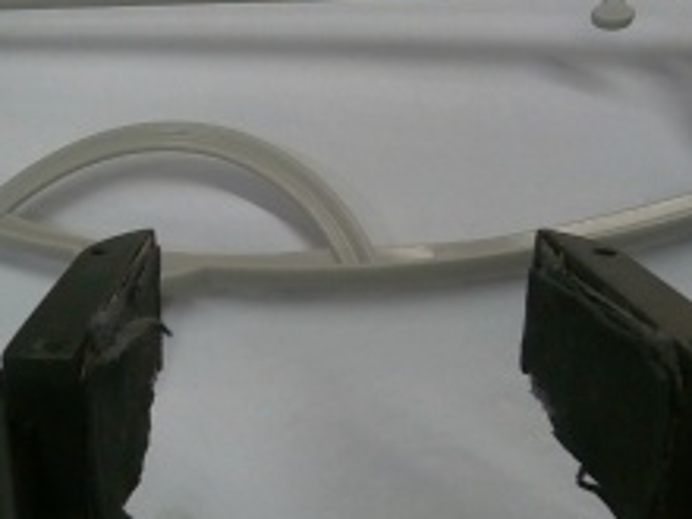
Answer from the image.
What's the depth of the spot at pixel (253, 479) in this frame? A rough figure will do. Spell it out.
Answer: sixteen centimetres
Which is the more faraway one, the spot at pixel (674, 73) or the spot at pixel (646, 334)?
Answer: the spot at pixel (674, 73)
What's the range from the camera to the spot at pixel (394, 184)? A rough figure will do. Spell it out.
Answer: nineteen centimetres
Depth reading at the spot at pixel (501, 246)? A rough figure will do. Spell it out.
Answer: eighteen centimetres
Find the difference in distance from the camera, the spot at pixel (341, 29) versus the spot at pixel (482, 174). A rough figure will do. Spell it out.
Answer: three centimetres
